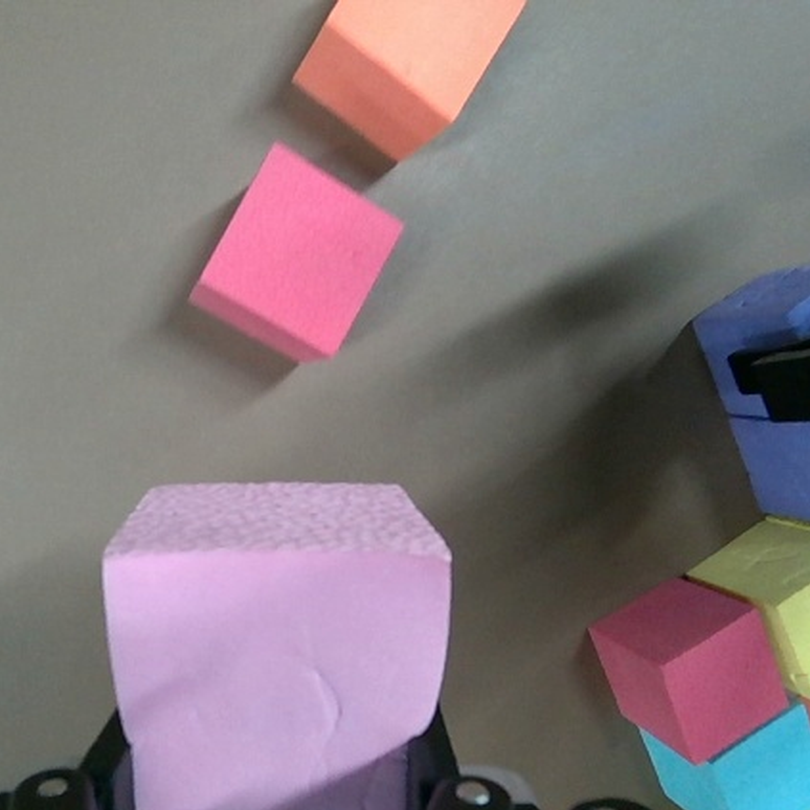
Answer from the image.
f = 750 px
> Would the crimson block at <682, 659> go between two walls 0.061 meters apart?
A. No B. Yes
A.
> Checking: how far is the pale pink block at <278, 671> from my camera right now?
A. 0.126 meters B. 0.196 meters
A.
